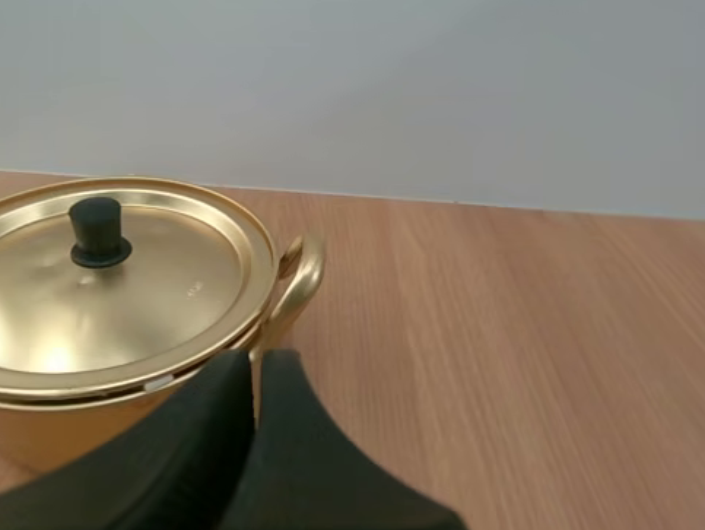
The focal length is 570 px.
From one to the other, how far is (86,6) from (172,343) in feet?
1.071

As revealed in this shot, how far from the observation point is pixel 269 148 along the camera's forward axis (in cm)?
47.4

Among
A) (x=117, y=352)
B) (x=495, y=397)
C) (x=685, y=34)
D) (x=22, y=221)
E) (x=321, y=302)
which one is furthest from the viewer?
(x=685, y=34)

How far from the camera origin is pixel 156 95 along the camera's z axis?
444 millimetres

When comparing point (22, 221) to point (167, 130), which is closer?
point (22, 221)

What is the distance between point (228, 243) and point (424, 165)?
0.258 meters

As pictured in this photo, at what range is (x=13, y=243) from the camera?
0.255 meters

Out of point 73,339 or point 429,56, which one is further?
point 429,56

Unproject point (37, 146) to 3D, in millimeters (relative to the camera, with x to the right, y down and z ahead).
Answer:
(-272, -102, 467)

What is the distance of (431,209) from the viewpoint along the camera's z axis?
0.495 metres

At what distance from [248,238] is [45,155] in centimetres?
30.8

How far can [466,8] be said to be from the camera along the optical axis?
41.3cm

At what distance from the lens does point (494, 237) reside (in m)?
0.466

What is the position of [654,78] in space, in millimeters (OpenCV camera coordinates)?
(238, -148, 450)

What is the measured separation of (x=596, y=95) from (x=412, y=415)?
0.310m

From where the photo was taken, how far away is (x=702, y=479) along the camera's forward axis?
290 millimetres

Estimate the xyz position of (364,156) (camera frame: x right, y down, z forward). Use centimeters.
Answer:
(1.0, -9.2, 48.1)

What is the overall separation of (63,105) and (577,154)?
43.1 centimetres

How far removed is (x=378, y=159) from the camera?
48.4 centimetres

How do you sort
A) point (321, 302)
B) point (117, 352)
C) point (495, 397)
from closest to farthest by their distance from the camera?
point (117, 352) → point (495, 397) → point (321, 302)

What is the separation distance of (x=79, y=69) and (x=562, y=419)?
421 millimetres

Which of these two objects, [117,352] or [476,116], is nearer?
[117,352]

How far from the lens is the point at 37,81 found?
434mm
